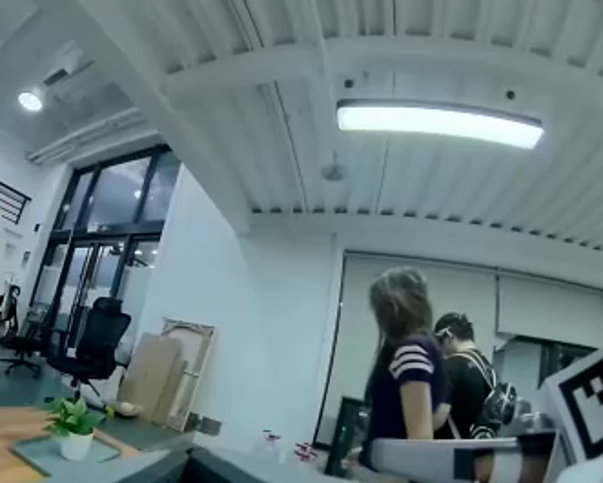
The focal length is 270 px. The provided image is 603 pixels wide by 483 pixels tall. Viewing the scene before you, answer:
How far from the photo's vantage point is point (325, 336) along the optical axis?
279.7 cm

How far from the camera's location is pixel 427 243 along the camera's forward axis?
3158 mm

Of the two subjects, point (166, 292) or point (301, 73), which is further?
point (166, 292)

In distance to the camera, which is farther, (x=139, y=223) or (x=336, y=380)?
(x=139, y=223)

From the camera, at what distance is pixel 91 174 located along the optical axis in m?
5.012

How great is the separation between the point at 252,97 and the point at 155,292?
8.476 ft

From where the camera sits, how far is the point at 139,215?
166.20 inches

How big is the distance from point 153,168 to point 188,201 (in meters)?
1.631

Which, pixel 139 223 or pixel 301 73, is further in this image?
pixel 139 223

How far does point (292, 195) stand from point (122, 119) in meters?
3.826

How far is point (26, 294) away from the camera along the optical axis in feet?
11.770

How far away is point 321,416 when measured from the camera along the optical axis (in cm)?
253.8

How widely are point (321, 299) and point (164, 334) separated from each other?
188.7cm

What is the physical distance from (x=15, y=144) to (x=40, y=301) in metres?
3.951

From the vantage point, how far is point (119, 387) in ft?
7.745

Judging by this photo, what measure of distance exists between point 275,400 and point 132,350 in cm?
201.5

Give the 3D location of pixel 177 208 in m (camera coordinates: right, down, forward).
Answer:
(-1.703, -0.536, 3.735)

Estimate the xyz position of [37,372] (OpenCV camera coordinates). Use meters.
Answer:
(-3.422, 1.608, 2.207)

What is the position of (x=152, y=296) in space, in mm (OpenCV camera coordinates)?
(-1904, 654, 3167)

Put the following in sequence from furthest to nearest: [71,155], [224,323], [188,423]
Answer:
[71,155] > [224,323] > [188,423]

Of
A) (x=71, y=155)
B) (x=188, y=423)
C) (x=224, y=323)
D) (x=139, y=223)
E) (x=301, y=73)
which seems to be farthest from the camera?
(x=71, y=155)

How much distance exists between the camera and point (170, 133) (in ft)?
6.135

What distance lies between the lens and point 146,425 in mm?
1990
